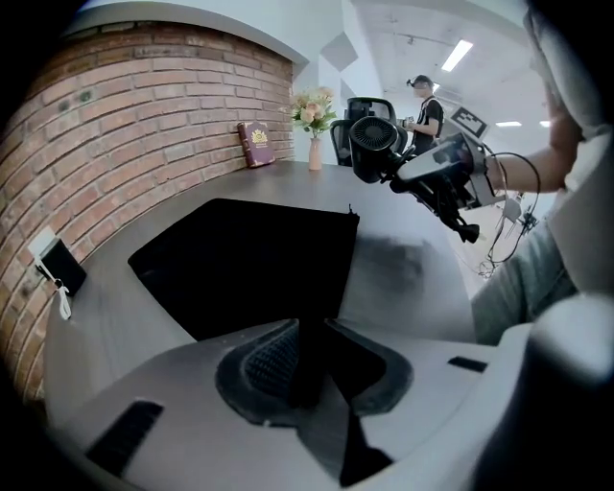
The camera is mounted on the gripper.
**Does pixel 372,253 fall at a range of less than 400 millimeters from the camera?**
yes

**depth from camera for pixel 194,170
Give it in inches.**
17.6 inches, roughly.

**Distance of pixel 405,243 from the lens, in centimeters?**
Approximately 21.4 centimeters.

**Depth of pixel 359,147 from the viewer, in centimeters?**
Its depth is about 18.8 centimeters.

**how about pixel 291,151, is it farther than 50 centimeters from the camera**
yes

